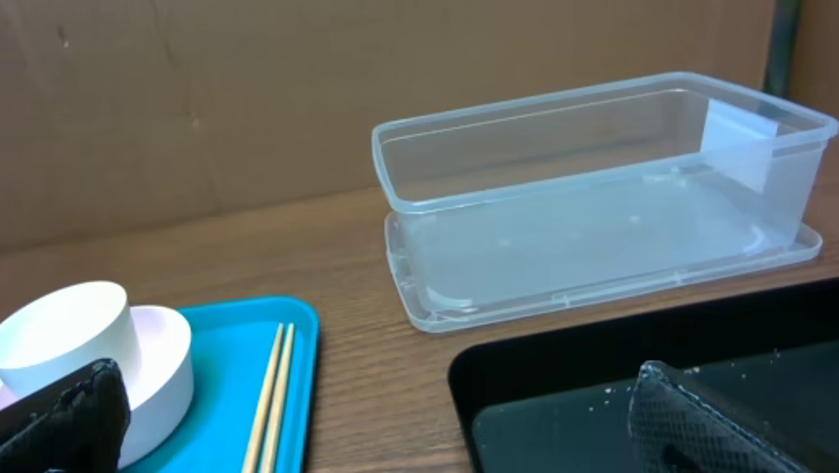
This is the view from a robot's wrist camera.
[request] Would a small move of the gripper to the camera's right take it farther from the cup?
[reply] yes
[request] Going by the picture, should the cup be shifted left or right to make it less off-centre?
[reply] right
[request] To get the black tray at (792, 346) out of the picture by the shortest sideways route, do I slide it right or left?
[reply] right
